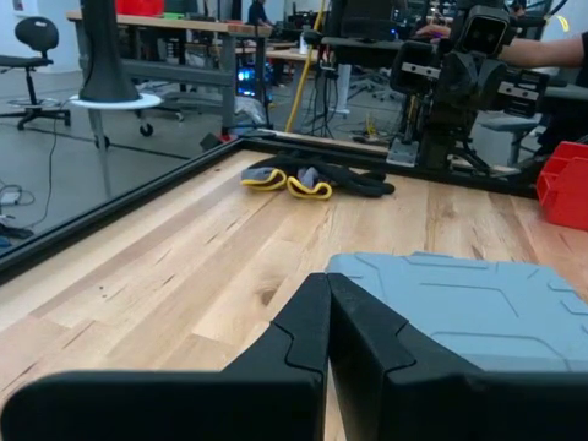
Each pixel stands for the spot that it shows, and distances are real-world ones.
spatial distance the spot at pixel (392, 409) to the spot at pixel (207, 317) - 30.1 centimeters
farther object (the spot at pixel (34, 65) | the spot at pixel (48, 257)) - the spot at pixel (34, 65)
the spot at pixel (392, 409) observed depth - 6.0 centimeters
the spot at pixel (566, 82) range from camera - 123.0 centimeters
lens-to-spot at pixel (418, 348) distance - 6.4 centimeters
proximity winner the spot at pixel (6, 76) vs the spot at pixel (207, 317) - the spot at pixel (207, 317)
